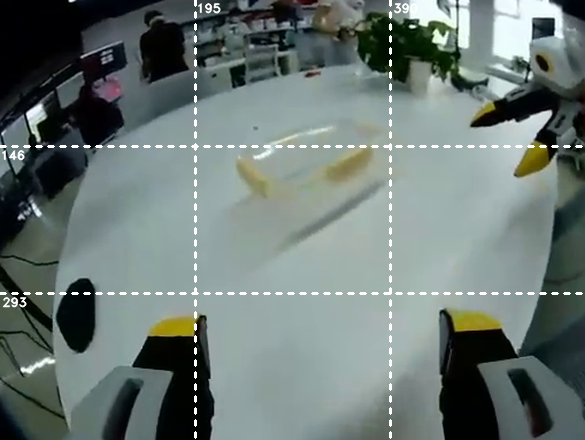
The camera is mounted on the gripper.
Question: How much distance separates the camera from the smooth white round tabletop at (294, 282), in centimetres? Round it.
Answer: 23 centimetres

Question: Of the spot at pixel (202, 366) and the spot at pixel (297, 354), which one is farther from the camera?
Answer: the spot at pixel (297, 354)

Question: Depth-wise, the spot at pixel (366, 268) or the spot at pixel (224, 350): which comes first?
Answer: the spot at pixel (224, 350)

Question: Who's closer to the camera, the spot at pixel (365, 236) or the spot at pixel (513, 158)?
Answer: the spot at pixel (365, 236)

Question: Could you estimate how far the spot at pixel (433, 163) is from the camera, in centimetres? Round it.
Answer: 34 centimetres

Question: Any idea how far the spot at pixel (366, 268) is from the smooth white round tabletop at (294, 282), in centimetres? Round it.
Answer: 7 centimetres

